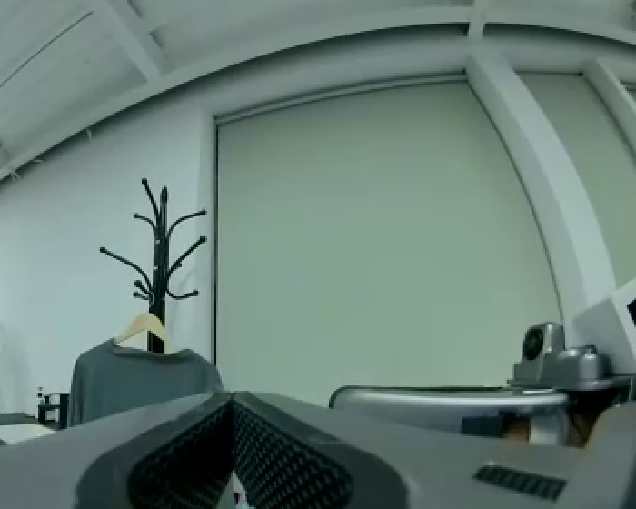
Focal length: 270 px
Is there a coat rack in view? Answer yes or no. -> Yes.
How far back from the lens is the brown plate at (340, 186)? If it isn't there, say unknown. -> unknown
